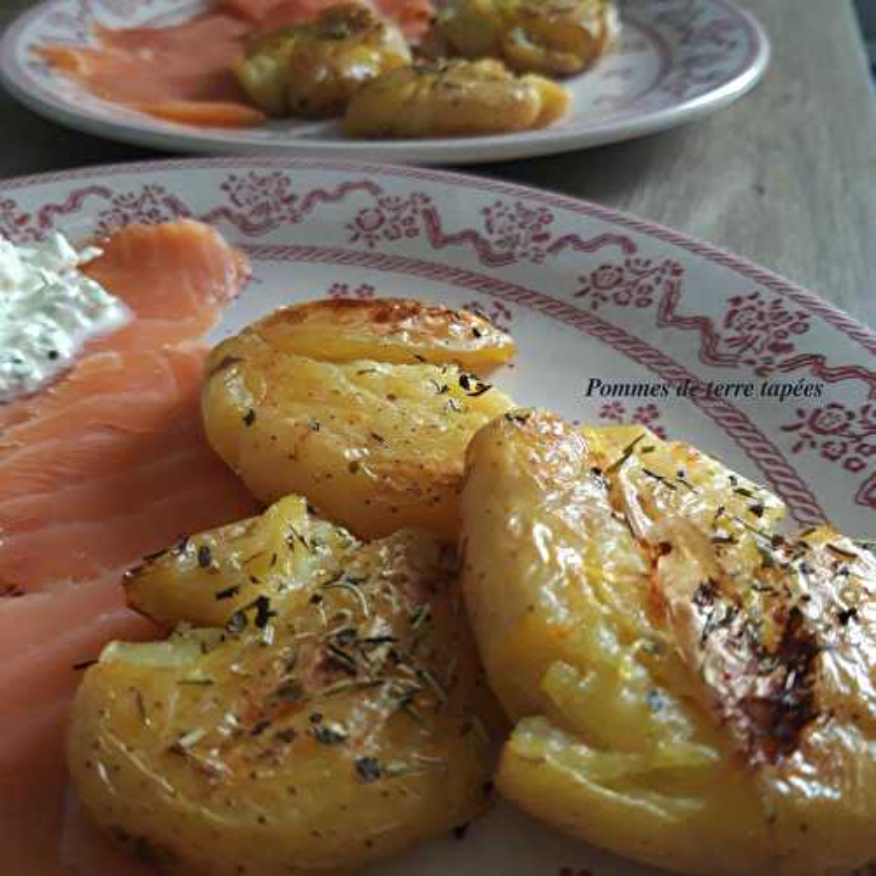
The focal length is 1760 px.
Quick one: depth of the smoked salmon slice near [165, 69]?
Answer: Looks like 57.7 cm.
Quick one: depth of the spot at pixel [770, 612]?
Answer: Looks like 32.5 cm.
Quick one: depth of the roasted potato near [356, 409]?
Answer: Looks like 37.8 cm.
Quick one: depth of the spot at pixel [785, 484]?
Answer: Looks like 38.8 cm.
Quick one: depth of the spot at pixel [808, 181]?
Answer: Looks like 54.4 cm.
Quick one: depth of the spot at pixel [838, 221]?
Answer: Looks like 52.0 cm.
